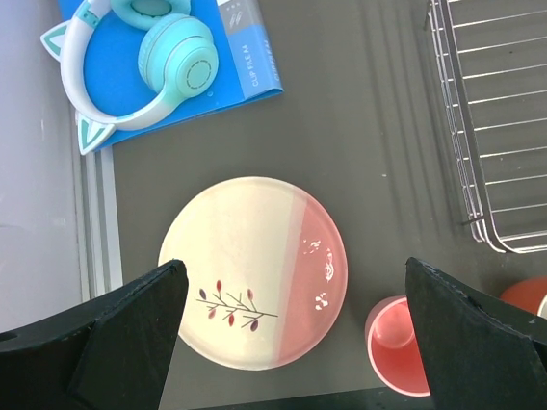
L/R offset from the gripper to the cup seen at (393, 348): 10 cm right
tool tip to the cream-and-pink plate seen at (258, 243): 27 cm
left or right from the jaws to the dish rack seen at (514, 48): Right
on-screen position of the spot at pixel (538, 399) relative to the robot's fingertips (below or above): Below
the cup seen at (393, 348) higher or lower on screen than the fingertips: Lower
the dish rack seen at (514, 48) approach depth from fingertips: 35 cm
